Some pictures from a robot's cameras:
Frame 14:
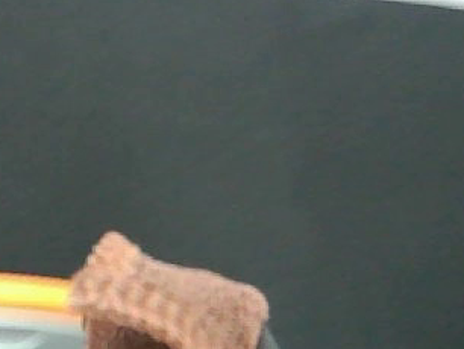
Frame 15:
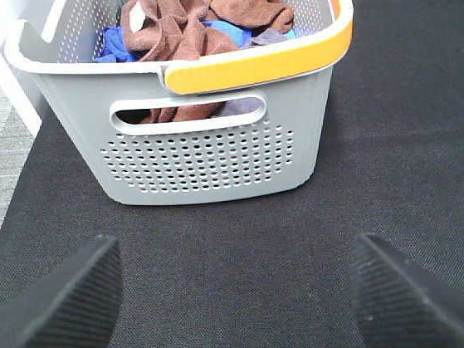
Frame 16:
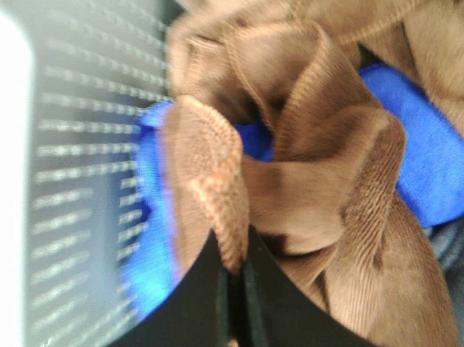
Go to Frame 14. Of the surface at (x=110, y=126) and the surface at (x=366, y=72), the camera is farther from the surface at (x=366, y=72).
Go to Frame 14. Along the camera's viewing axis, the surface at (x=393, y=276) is 760 mm out.
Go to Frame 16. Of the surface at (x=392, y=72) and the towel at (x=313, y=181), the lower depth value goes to the towel at (x=313, y=181).
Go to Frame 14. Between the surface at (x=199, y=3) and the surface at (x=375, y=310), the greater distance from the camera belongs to the surface at (x=199, y=3).
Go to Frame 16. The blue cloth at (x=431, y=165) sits 184 mm from the camera.
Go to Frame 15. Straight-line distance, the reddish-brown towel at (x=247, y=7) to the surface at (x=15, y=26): 297 mm.
